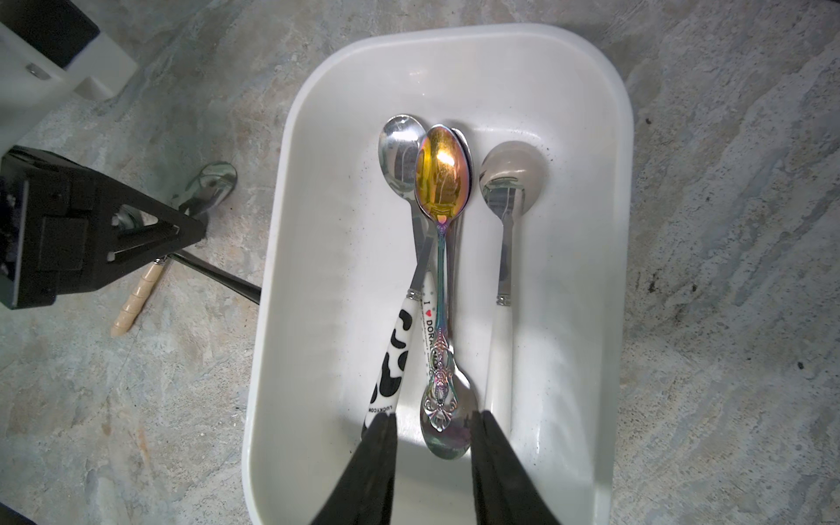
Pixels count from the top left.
### For the storage box at x=290, y=226, what's the left/right correction for the gripper? Roughly is fine.
Left by 8 cm.

### up/down in my cam frame to face the storage box at x=290, y=226
Up.

### If I'm looking through this camera, how far away is the storage box at x=290, y=226? Roughly is fine.
Around 16 cm.

